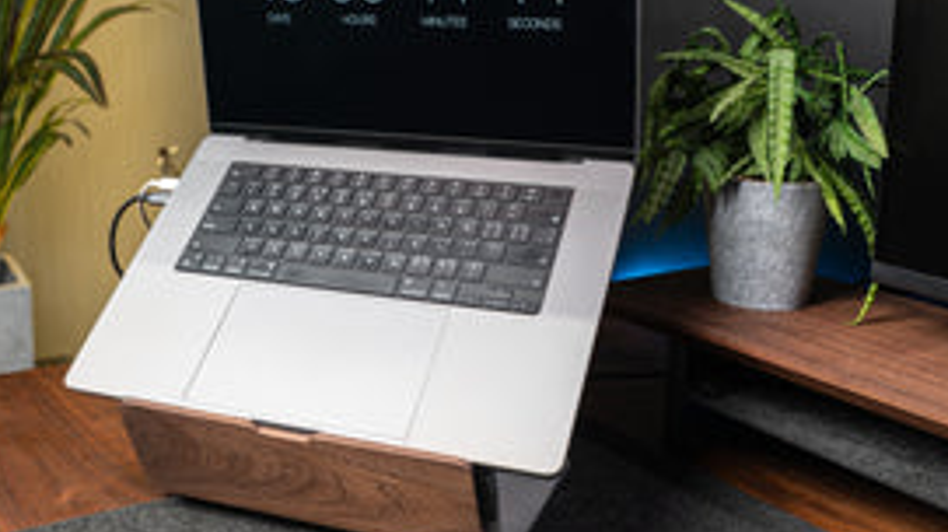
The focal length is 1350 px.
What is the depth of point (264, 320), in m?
0.891
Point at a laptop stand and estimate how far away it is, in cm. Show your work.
Location: (337, 481)
Endpoints: (131, 439), (536, 519)
Span in pixels = sqrt((536 - 131)^2 + (519 - 439)^2) = 413 px
Actual span ≈ 25.2 cm
Depth = focal length * actual span / span in pixels = 1350 * 25.2 / 413 = 82.4 cm
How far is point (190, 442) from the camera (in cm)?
85.8
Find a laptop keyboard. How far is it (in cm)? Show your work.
Location: (383, 236)
Endpoints: (197, 225), (557, 246)
Span in pixels = sqrt((557 - 197)^2 + (246 - 225)^2) = 361 px
Actual span ≈ 25.0 cm
Depth = focal length * actual span / span in pixels = 1350 * 25.0 / 361 = 93.5 cm
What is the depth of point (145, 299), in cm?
92.2
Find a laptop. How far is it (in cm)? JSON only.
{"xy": [397, 134], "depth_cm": 100.7}
